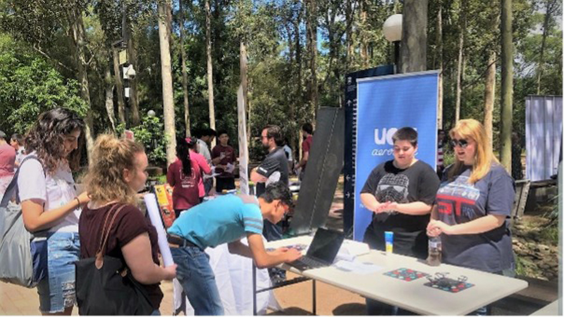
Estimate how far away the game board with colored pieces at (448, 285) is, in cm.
235.7
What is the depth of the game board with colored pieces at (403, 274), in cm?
259.0
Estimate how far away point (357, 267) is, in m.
2.777
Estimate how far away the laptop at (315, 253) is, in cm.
289.8
